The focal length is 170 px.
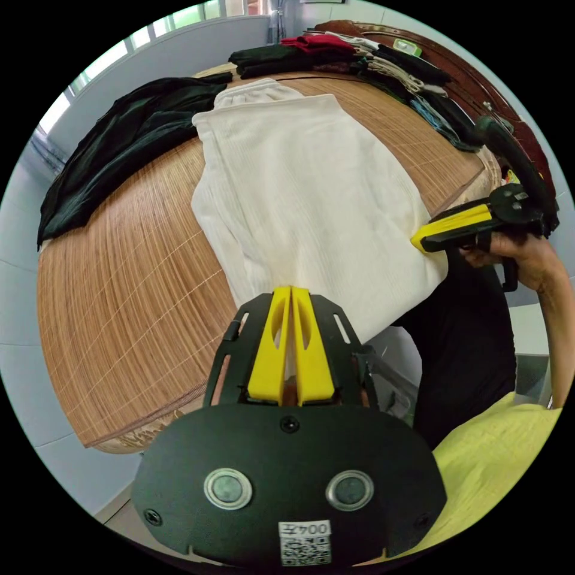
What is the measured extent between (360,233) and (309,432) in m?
0.204

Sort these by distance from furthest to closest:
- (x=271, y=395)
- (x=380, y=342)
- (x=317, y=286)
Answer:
(x=380, y=342) → (x=317, y=286) → (x=271, y=395)

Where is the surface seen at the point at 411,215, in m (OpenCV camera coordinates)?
(0.180, -0.114, 0.193)

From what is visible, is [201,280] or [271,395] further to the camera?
[201,280]

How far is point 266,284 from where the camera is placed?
17.3cm

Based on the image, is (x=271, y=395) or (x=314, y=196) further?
(x=314, y=196)

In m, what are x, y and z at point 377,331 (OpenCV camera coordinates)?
(0.102, 0.043, 0.176)

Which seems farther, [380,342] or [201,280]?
[380,342]

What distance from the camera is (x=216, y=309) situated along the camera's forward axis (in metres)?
0.205

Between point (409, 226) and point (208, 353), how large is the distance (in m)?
0.327

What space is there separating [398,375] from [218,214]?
68.1cm

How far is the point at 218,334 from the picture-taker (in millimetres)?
200

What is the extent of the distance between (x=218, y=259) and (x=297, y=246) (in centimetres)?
9.1

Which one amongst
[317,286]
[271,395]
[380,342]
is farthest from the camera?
[380,342]

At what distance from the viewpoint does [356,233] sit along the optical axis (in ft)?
0.620

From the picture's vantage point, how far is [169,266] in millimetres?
214

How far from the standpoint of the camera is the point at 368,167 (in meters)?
0.204

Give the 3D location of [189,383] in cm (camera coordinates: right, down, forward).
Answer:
(-13.8, 12.4, 19.1)

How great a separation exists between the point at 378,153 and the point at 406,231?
6.19 inches

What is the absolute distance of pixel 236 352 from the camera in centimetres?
7.6

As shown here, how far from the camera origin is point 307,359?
75 millimetres

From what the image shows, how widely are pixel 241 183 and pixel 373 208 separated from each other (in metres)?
0.179

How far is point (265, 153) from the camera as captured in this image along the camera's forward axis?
202 millimetres
